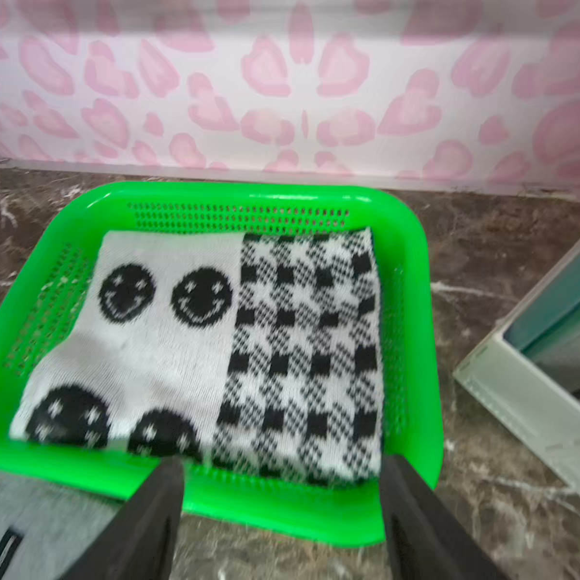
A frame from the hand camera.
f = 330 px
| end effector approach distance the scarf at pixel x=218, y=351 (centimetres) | 18.2 |
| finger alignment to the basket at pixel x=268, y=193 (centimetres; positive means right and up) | -1.1, 2.4 |
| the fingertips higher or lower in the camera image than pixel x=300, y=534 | higher |
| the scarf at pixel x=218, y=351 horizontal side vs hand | left |
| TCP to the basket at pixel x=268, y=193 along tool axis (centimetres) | 27.1 |
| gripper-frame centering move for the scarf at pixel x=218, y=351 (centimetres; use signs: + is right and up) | -5.6, -9.2 |
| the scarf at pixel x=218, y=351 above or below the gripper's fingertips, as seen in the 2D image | above |
